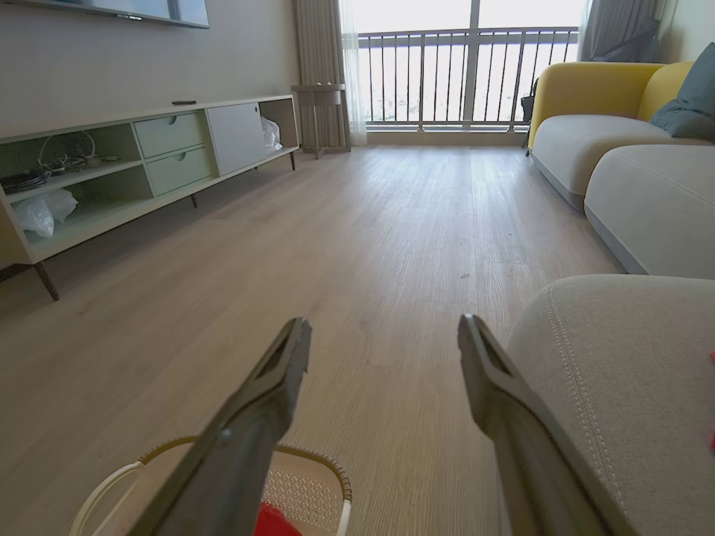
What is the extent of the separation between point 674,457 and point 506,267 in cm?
103.2

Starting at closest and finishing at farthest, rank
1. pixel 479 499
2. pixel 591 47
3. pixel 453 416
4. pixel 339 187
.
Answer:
pixel 479 499 < pixel 453 416 < pixel 339 187 < pixel 591 47

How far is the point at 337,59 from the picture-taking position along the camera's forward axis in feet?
10.652

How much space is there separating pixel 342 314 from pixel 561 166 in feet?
4.630

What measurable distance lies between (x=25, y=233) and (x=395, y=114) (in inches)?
123.09

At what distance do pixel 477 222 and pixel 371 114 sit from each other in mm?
2494

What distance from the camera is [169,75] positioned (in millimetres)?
1980

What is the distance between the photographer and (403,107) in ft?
11.671

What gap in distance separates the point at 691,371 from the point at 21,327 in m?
1.481

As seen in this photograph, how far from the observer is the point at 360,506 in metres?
0.568

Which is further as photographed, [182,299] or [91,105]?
[91,105]

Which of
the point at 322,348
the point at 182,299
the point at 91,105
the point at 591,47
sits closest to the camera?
the point at 322,348

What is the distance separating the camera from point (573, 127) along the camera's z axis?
1779 mm

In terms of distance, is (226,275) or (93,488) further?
(226,275)

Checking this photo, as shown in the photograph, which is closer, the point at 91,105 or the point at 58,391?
the point at 58,391

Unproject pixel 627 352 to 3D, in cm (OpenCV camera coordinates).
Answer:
(25.4, 8.0, 33.1)

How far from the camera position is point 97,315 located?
1.117 meters

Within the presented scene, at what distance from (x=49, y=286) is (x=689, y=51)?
3.497 m

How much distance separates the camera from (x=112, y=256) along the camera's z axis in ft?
4.900

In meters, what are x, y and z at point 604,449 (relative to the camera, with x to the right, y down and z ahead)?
(0.186, 0.137, 0.265)

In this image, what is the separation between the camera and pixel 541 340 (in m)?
0.425

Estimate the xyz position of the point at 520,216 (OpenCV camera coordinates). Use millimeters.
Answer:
(744, -234, 1640)

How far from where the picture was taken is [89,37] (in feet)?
5.100
